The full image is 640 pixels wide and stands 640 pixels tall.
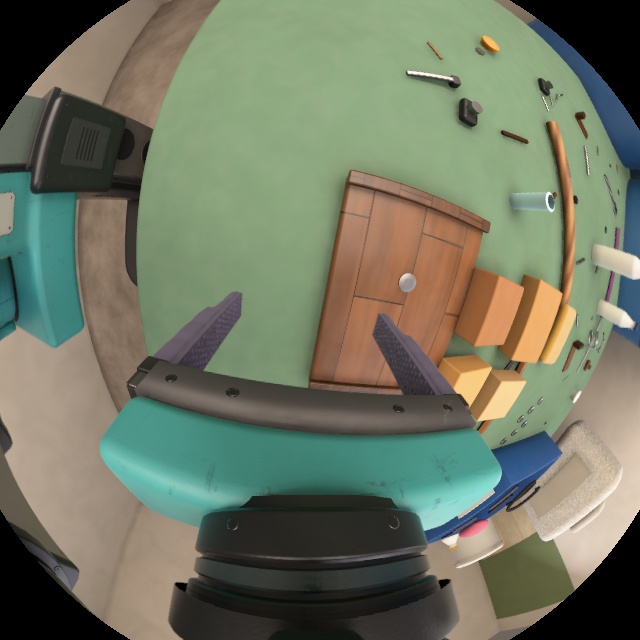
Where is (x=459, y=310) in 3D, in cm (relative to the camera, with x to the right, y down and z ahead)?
(23.7, -1.6, 33.0)

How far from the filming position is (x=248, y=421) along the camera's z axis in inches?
2.34

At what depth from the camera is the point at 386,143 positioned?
9.80 inches

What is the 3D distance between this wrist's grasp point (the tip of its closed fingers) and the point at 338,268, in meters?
0.116

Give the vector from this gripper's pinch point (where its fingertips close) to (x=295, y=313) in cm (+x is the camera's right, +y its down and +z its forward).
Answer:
(-2.8, -0.5, 14.0)

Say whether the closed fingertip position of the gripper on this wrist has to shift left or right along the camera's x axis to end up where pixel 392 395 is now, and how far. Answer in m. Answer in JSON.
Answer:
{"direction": "right", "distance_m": 0.038}

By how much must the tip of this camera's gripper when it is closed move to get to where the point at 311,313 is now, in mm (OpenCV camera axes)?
(-4, -5, 141)

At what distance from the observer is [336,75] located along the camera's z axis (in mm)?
197

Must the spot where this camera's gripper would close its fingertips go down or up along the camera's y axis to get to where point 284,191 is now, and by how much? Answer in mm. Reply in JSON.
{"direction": "up", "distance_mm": 175}

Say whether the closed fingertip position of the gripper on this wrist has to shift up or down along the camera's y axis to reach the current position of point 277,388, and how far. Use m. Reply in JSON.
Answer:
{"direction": "down", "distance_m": 0.029}

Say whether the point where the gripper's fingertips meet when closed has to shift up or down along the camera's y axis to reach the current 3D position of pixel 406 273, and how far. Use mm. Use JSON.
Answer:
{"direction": "up", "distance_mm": 62}

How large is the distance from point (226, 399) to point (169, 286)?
35.0cm

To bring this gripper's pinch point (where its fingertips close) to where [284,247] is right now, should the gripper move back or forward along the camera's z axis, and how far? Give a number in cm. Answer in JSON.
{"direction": "forward", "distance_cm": 10.0}

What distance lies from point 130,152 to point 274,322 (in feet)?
1.487

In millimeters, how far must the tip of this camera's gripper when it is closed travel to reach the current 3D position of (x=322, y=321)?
122

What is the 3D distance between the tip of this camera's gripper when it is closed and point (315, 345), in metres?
0.148

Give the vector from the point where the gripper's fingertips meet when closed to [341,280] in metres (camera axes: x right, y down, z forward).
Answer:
(0.039, -0.049, 0.097)

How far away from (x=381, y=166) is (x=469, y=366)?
0.367 meters

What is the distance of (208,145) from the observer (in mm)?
236

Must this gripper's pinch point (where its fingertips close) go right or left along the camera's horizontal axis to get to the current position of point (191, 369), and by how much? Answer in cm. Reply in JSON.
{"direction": "left", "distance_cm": 3.8}
